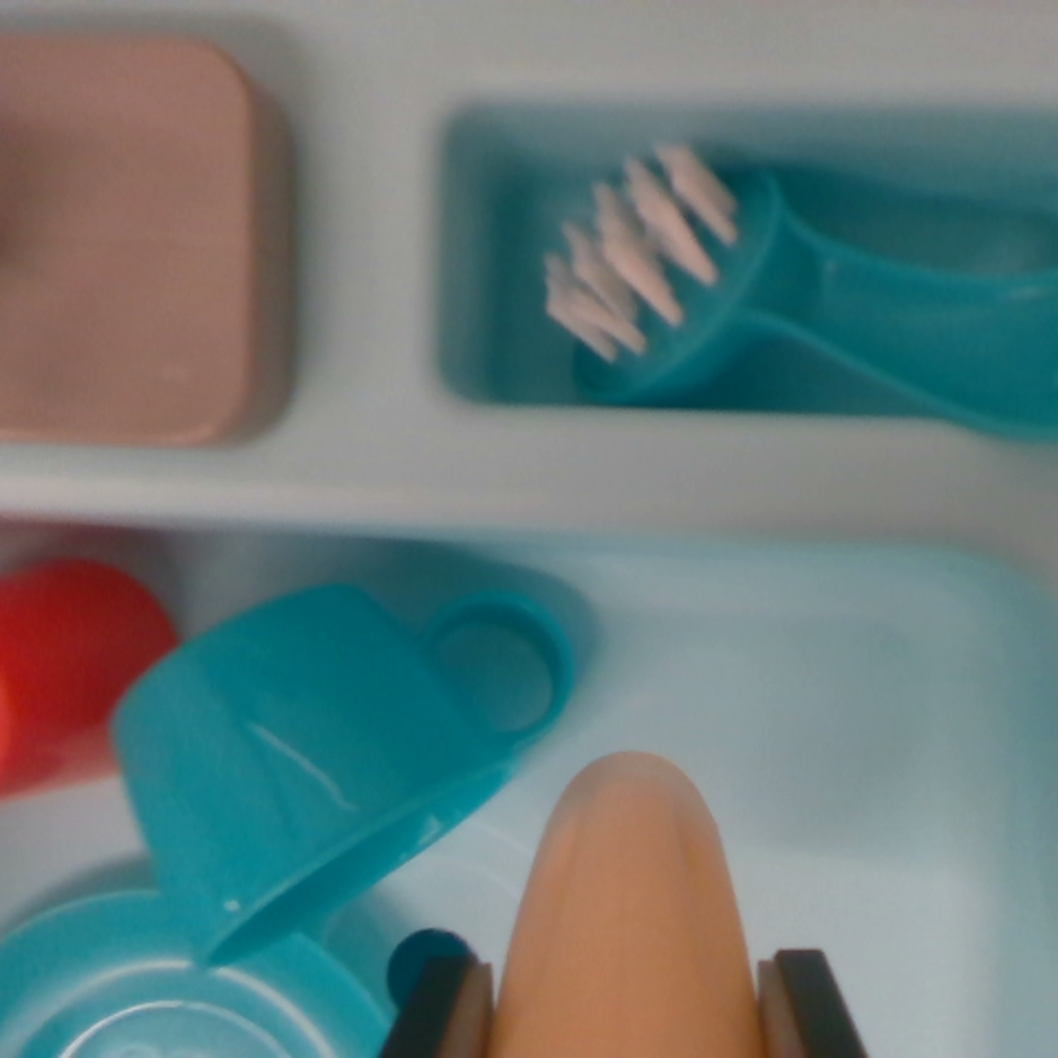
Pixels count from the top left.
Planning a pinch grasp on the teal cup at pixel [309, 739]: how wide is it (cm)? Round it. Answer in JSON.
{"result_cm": 7}

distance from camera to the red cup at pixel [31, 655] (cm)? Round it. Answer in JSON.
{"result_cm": 20}

